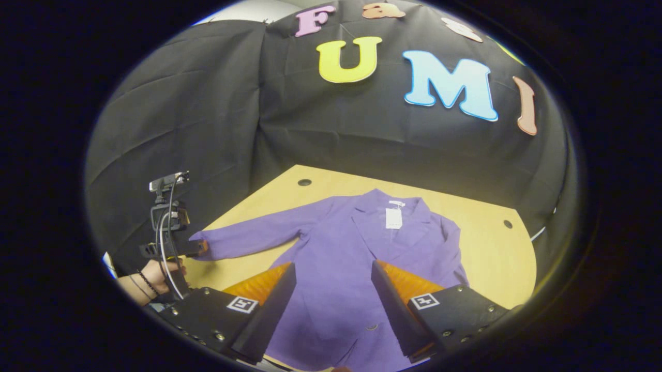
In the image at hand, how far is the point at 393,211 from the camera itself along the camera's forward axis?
0.46 m

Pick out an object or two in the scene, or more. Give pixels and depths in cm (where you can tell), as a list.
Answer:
- purple jacket (357, 258): 31.8 cm
- wooden table (491, 253)

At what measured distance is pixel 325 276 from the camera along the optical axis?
27.7 cm

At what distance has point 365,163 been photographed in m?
0.68

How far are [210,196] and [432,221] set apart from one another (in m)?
1.04

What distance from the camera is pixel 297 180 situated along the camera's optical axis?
2.089 ft

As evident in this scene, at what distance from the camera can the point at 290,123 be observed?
750 mm

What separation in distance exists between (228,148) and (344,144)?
62.6 cm

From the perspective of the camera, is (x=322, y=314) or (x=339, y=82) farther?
(x=339, y=82)

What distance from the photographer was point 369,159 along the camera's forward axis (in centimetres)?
65.9

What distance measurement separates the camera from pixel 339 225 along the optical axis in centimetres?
41.0

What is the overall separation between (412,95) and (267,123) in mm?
752

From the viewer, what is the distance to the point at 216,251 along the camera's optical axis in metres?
0.30

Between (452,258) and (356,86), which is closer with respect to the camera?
(452,258)

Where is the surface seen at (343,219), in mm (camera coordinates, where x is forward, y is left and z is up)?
(429, -28, -86)

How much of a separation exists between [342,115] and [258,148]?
558mm

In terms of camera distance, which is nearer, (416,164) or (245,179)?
(416,164)

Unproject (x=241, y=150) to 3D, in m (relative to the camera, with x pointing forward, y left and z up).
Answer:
(0.823, 0.522, 0.259)
